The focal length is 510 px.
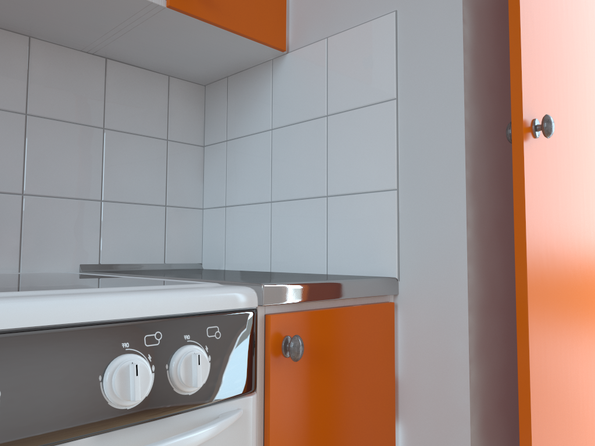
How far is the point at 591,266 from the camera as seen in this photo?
100 cm

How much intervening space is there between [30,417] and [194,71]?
1087mm

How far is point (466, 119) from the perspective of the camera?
37.4 inches

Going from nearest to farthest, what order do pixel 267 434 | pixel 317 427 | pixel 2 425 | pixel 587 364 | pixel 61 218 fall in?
pixel 2 425 → pixel 267 434 → pixel 317 427 → pixel 587 364 → pixel 61 218

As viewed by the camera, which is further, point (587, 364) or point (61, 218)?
point (61, 218)

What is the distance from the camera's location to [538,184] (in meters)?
0.88

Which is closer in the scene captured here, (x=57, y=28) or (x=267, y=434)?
(x=267, y=434)

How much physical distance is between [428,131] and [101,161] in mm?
806

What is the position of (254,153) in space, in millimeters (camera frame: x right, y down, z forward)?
(-72, -170, 1361)

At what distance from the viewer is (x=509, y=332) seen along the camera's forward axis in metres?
1.04

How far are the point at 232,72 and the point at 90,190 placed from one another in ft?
1.65

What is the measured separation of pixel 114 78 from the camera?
1.34m

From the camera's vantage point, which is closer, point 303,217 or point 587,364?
point 587,364

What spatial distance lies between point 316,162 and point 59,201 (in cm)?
62

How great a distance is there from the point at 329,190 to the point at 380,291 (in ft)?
0.93

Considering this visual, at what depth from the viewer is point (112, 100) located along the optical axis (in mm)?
1338

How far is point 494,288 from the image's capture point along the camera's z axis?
3.28 ft

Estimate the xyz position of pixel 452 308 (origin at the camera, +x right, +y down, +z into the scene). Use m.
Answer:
(0.31, 0.17, 0.94)

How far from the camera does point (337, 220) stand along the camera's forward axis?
114 centimetres

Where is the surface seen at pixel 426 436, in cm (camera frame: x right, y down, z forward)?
(27, 41, 97)

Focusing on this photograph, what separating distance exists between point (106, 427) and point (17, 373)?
0.12 meters

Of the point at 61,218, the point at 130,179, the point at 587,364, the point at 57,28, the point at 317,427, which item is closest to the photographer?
the point at 317,427

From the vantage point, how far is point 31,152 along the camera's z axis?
1193 millimetres
